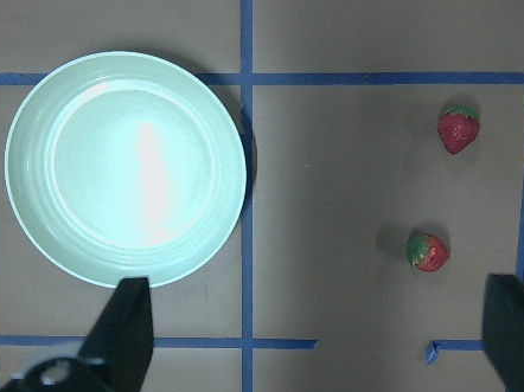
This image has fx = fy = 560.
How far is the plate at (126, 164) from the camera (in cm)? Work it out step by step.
Physical size ≈ 19.7 cm
Edges: (5, 169), (244, 169)
Apparent size = 244 - 5 = 239 px
Distance from the camera = focal length * physical size / apparent size = 560 * 19.7 / 239 = 46.2 cm
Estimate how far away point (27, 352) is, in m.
0.510
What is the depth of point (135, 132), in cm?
46.4
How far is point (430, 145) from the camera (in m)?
0.466
